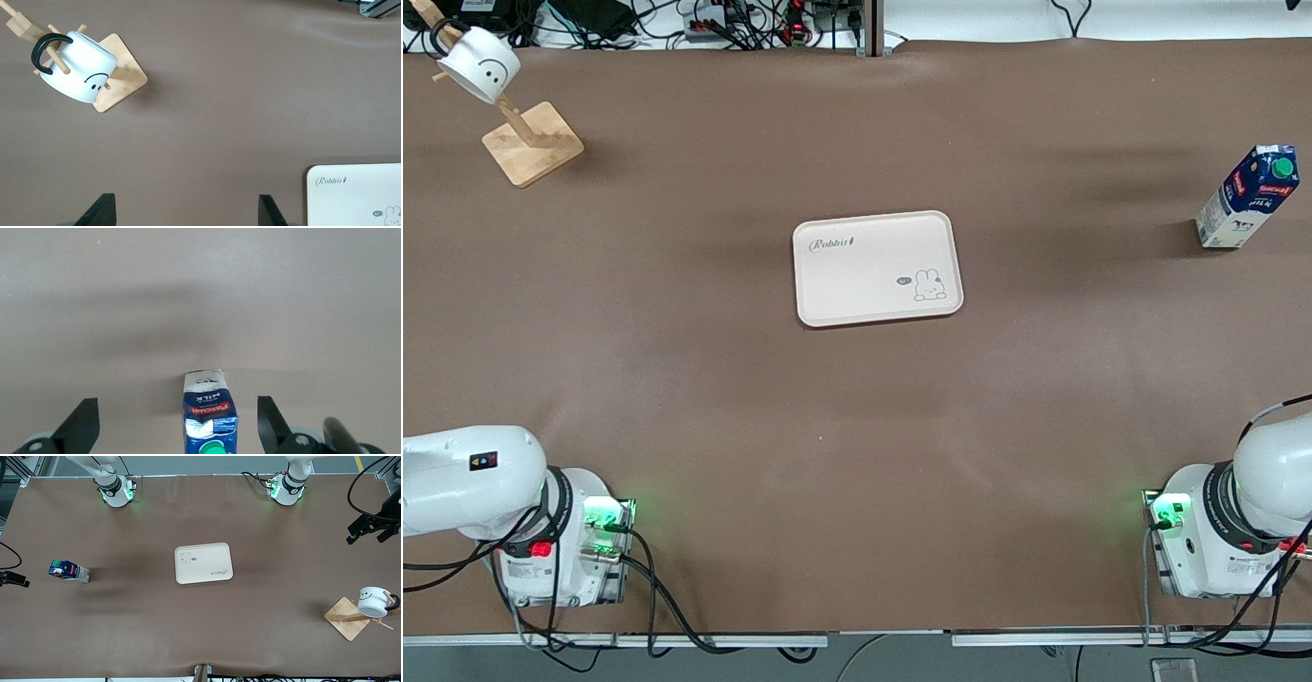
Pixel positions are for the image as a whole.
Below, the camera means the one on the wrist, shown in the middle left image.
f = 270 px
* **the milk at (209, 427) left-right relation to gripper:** right
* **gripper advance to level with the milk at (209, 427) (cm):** 15.8
